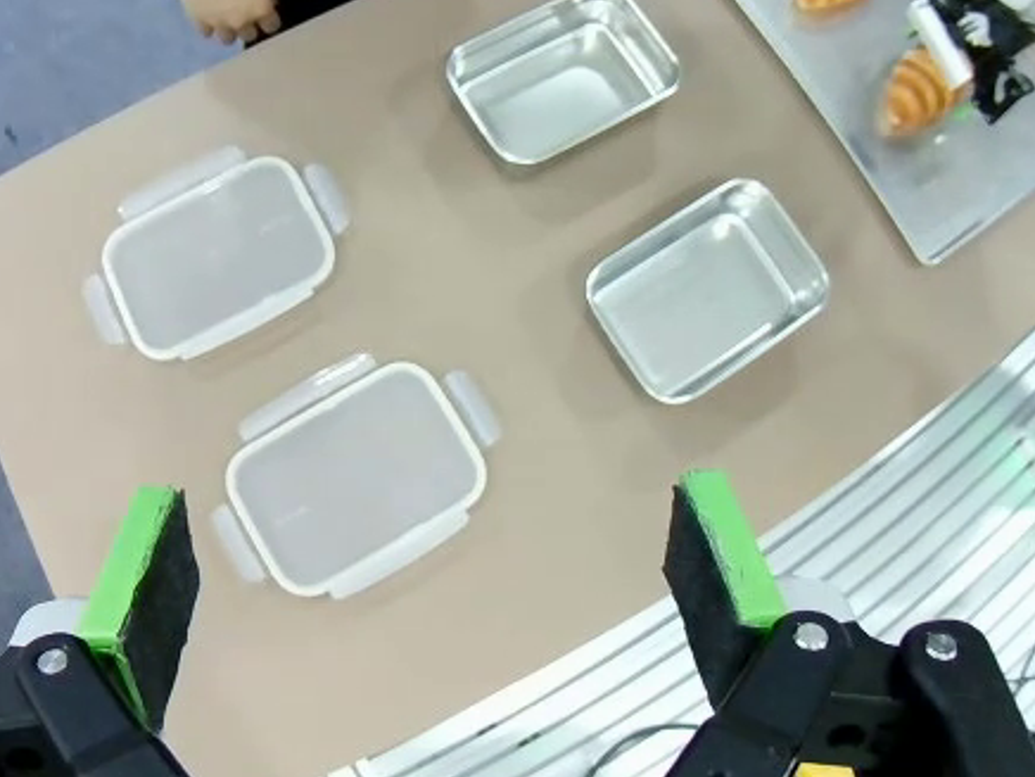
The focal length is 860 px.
Input: Left or right: which way does the container near <354, 474> travel to reach the tray near <950, 179> in this shot?
A: right
B: left
Output: A
Input: In the image, going from the tray near <950, 179> to the container near <354, 474>, is the direction up or down?
A: down
B: up
Output: A
Input: At a 9.2 inches opening, is the container near <354, 474> narrow enough for the gripper fingers?
A: No
B: Yes
Output: B
